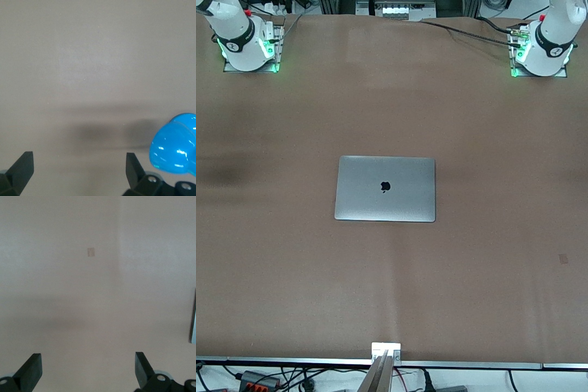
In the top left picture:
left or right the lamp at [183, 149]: right
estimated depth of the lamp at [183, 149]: 11.6 inches
